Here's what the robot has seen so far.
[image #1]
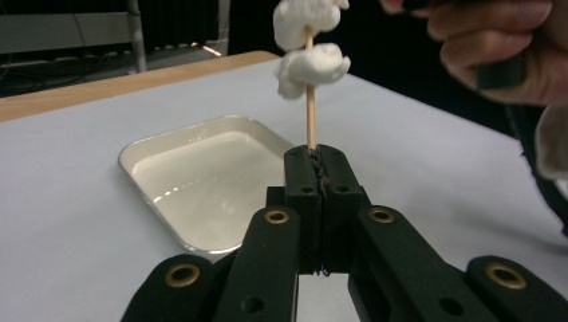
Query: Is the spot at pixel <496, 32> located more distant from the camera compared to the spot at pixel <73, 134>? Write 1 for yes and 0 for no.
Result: 0
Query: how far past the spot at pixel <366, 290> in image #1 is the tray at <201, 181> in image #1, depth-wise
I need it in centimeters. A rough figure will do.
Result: 20 cm
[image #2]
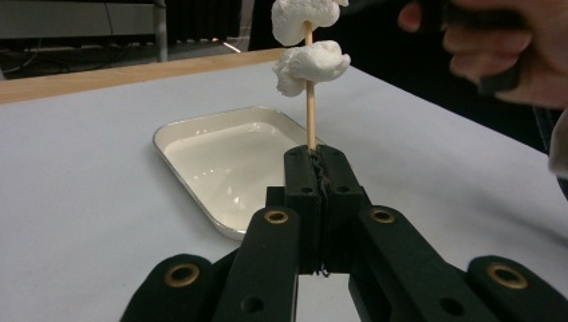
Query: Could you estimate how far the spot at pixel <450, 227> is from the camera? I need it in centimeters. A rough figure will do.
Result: 27 cm
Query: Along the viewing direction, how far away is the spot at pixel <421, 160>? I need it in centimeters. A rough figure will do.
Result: 36 cm
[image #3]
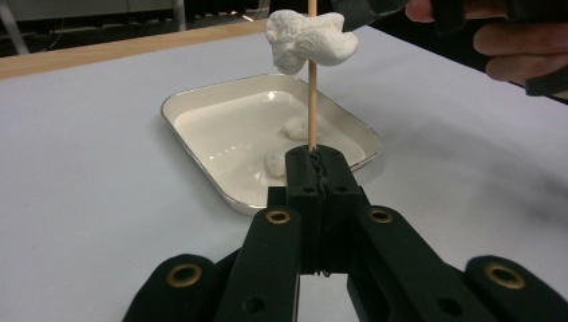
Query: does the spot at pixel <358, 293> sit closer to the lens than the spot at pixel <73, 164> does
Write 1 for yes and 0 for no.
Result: 1
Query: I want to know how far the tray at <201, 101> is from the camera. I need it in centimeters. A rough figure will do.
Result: 28 cm
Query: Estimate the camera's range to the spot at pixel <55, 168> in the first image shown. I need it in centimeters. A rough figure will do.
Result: 25 cm
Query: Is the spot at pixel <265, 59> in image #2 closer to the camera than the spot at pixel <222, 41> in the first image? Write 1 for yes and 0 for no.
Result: 1
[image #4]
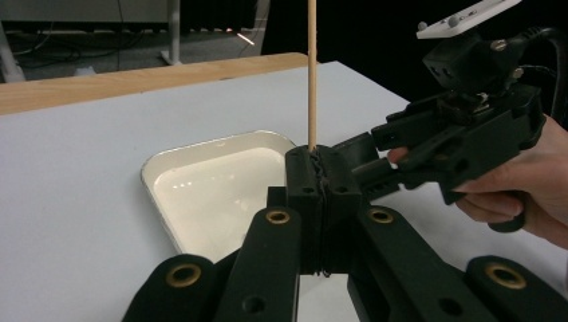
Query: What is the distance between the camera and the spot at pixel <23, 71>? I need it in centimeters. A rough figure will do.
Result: 134 cm
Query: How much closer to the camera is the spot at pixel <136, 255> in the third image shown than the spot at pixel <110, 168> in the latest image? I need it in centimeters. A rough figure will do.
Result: 8 cm
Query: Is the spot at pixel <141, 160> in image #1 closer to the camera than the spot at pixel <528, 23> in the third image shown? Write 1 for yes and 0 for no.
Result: 0
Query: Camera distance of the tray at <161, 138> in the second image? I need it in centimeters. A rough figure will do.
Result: 27 cm
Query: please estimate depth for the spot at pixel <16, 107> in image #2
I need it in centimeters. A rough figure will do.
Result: 28 cm
